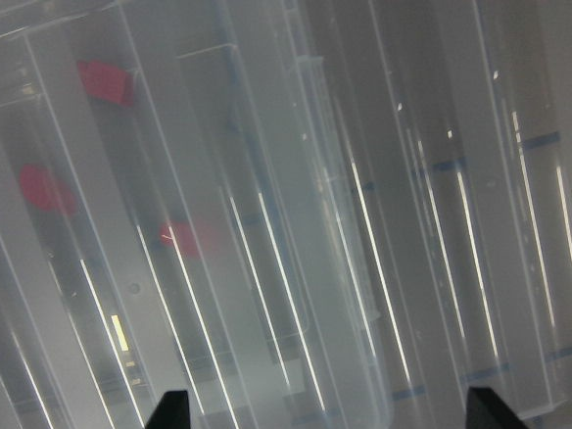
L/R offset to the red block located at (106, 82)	left 0.128 m
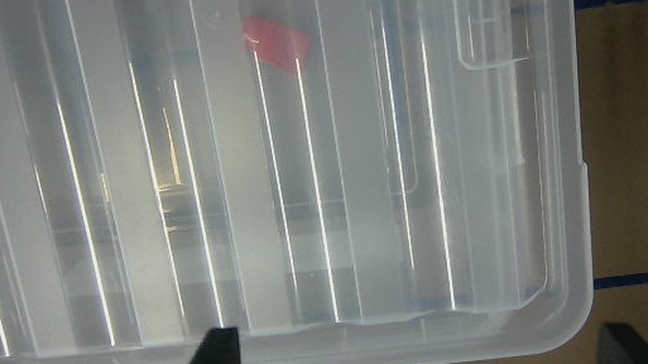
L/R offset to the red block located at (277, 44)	left 0.073 m
